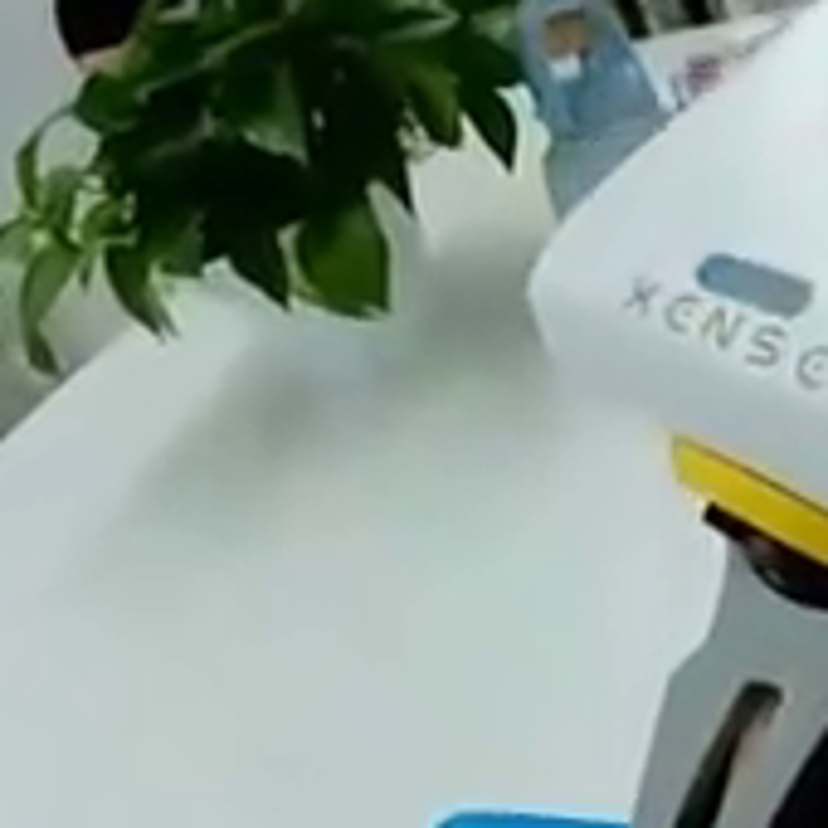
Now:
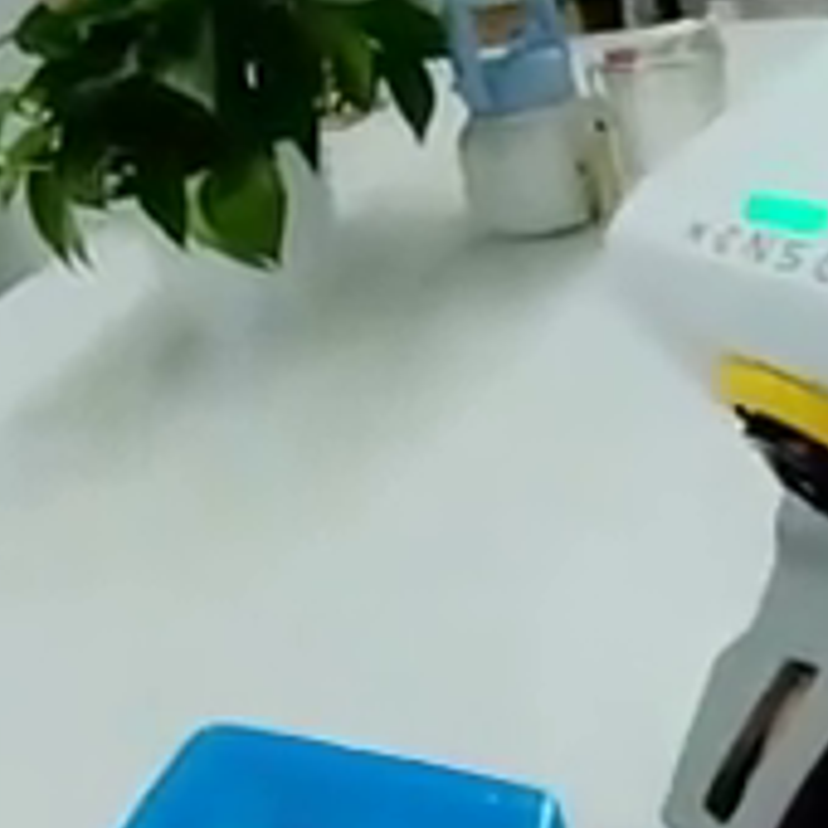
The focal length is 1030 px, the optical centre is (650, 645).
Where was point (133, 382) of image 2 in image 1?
[243, 447]
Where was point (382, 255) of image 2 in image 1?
[481, 291]
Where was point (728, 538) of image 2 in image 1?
out of view
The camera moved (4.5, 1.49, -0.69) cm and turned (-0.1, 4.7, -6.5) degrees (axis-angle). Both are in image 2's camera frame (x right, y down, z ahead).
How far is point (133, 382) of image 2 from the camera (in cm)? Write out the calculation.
Same point in image 1: (243, 447)
Lens distortion: too large to triangulate
Estimated depth ≈ 62.7 cm
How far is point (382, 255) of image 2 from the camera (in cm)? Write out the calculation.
Same point in image 1: (481, 291)
Lens distortion: too large to triangulate
Estimated depth ≈ 71.9 cm
